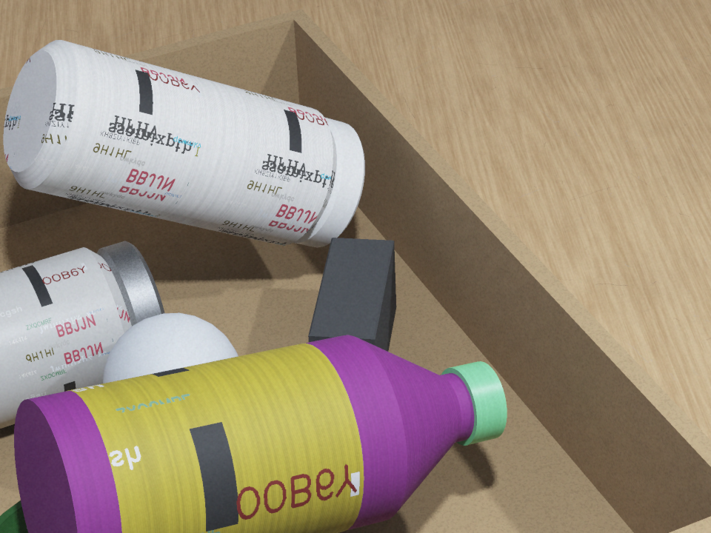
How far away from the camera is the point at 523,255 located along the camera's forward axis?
752 millimetres

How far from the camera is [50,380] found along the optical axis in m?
0.760

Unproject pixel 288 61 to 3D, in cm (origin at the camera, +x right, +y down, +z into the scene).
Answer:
(-3.4, -10.3, 92.7)

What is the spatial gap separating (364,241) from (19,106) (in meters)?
0.163

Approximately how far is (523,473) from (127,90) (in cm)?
22.6

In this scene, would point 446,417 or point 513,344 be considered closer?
point 446,417

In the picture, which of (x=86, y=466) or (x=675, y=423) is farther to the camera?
(x=675, y=423)

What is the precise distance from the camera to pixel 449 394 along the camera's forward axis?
2.230ft

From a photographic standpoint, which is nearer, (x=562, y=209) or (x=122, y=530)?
(x=122, y=530)

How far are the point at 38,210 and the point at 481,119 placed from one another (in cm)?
23.7

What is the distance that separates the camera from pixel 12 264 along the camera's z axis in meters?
0.882

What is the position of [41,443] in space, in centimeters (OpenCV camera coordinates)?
(-10.6, 6.0, 62.0)

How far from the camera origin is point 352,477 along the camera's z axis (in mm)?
640

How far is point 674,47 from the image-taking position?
3.358 ft

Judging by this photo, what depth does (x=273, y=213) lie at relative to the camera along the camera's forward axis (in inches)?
31.38

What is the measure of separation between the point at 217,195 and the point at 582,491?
7.74 inches

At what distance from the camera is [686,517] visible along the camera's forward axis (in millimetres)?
678
